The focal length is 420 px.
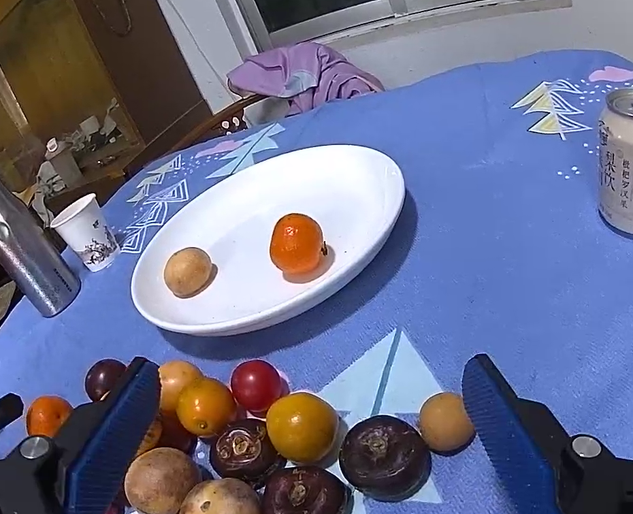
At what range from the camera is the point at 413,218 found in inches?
13.64

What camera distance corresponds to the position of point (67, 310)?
45.2cm

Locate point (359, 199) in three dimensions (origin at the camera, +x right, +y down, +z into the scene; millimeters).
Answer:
(40, -53, 380)

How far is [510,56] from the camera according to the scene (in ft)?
3.809

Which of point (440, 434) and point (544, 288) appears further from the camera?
point (544, 288)

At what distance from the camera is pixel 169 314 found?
33.3 centimetres

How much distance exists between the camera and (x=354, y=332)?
27.5 cm

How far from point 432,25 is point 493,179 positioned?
111.5 cm

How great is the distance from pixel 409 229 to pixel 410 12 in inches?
49.93

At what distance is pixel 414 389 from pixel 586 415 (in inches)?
3.86

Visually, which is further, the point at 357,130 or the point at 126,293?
the point at 357,130

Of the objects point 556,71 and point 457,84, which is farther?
point 457,84

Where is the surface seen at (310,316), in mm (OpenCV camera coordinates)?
(-4, 43, 301)

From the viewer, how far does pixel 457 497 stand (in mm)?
166

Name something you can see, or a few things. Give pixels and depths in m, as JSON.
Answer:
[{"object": "orange", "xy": [295, 243], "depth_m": 0.304}, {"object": "tan fruit", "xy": [187, 270], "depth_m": 0.350}, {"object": "white oval plate", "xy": [310, 185], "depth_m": 0.433}]

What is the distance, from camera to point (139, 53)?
4.019 ft

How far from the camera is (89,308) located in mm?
435

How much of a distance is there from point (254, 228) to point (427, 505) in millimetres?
308
